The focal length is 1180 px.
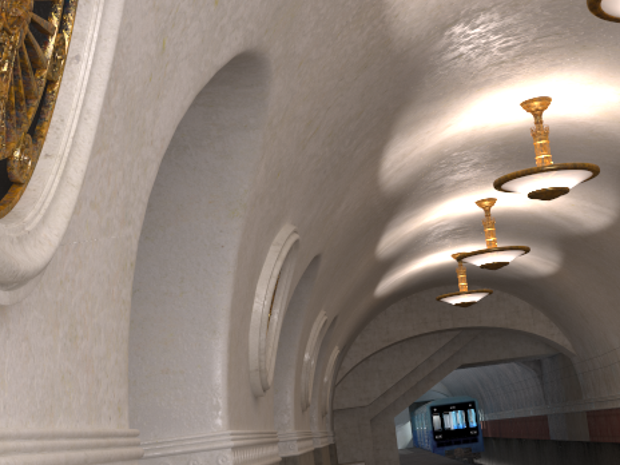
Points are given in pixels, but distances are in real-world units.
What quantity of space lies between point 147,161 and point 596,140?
30.4 feet

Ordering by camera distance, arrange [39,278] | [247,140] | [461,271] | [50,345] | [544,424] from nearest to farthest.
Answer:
[39,278] → [50,345] → [247,140] → [461,271] → [544,424]

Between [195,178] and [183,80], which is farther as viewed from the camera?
[195,178]

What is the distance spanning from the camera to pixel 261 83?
5764 millimetres

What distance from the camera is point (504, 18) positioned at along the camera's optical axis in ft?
27.9

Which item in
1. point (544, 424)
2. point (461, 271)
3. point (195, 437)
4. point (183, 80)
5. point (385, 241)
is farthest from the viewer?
point (544, 424)

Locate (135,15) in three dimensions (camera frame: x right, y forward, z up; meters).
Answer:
(-0.49, 3.51, 0.62)

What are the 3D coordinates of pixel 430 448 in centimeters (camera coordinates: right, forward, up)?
(507, 4923, -908)

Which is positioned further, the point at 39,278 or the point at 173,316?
the point at 173,316

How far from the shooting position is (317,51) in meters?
6.29

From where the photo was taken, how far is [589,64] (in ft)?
33.2

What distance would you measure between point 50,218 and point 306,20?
3.19 meters

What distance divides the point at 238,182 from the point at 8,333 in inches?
147

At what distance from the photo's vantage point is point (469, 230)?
18271 mm

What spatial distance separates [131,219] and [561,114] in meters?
8.39

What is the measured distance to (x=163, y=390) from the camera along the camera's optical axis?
669 cm

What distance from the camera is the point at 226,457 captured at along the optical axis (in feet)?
21.7

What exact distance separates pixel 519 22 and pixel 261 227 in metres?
2.77

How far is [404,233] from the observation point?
53.0 feet

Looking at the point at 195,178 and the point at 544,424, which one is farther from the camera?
the point at 544,424

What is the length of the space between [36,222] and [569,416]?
26.3m

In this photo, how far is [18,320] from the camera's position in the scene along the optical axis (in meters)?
2.77

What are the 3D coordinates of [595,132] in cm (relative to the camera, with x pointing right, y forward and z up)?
(299, 1228, 105)
